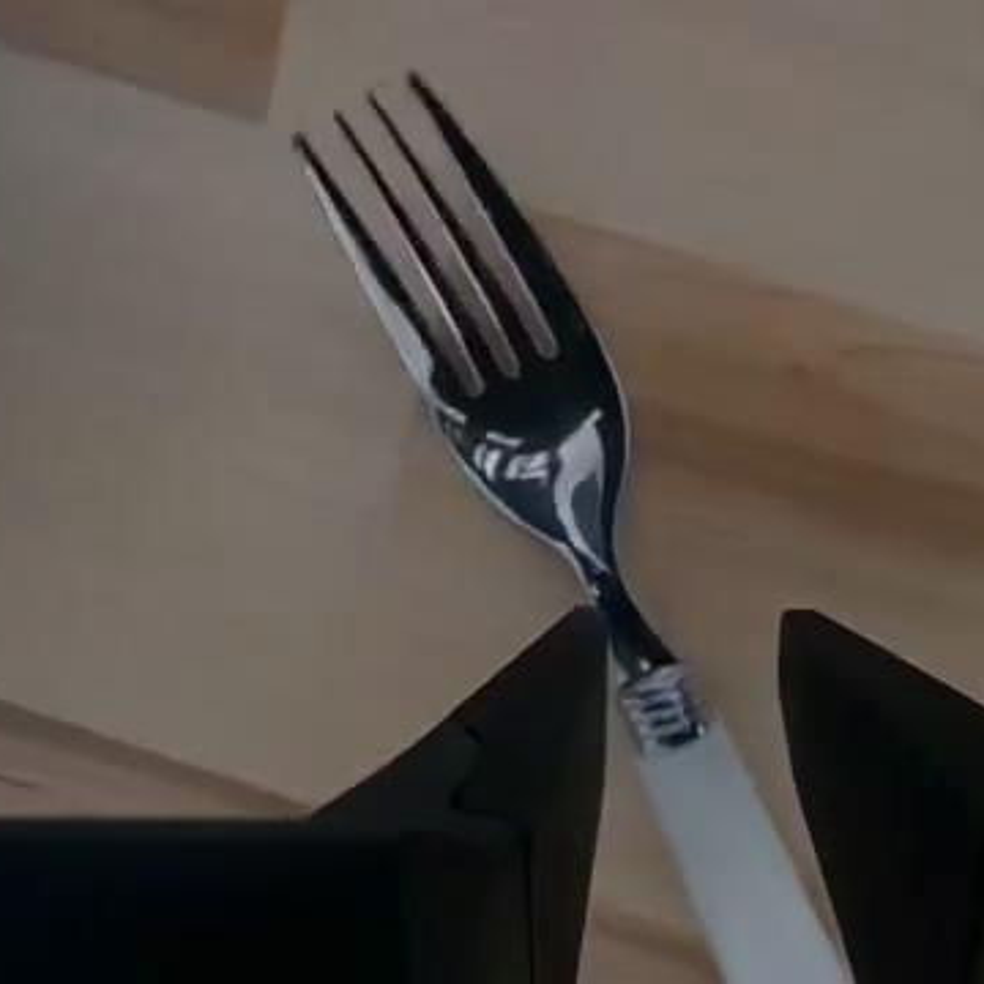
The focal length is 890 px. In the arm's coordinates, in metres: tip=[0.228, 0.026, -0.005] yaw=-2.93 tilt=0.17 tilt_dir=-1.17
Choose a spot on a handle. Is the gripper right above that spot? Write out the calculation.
Handle: pixel (701, 821)
Where the gripper would land: (701, 628)
Offset right in the picture ≈ 0.000 m
Offset up in the picture ≈ -0.028 m
Picture right, in the arm's axes = (cos(yaw), sin(yaw)) = (cos(-2.93), sin(-2.93)) = (-0.978, -0.210)
Picture up, in the arm's axes = (-sin(yaw), cos(yaw)) = (0.210, -0.978)
Move = offset right × picture right + offset up × picture up = 0.000 × (-0.978, -0.210) + (-0.028) × (0.210, -0.978) = (-0.006, 0.027) m
Target = tip + move = (0.228, 0.026) + (-0.006, 0.027) = (0.222, 0.053) m
Length of the move = √((-0.006)² + 0.027²) = 0.028 m
Lined up (within 0.02 m)? 0.028 ≥ 0.02, so no
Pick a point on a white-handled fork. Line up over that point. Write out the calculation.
White-handled fork: pixel (520, 408)
Where the gripper would land: (701, 628)
Offset right in the picture ≈ -0.023 m
Offset up in the picture ≈ 0.031 m
Picture right, in the arm's axes = (cos(yaw), sin(yaw)) = (cos(-2.93), sin(-2.93)) = (-0.978, -0.210)
Picture up, in the arm's axes = (-sin(yaw), cos(yaw)) = (0.210, -0.978)
Move = offset right × picture right + offset up × picture up = -0.023 × (-0.978, -0.210) + 0.031 × (0.210, -0.978) = (0.029, -0.025) m
Target = tip + move = (0.228, 0.026) + (0.029, -0.025) = (0.257, 0.001) m
Length of the move = √(0.029² + (-0.025)²) = 0.038 m
Lined up before moving (within 0.02 m)? 0.038 ≥ 0.02, so no
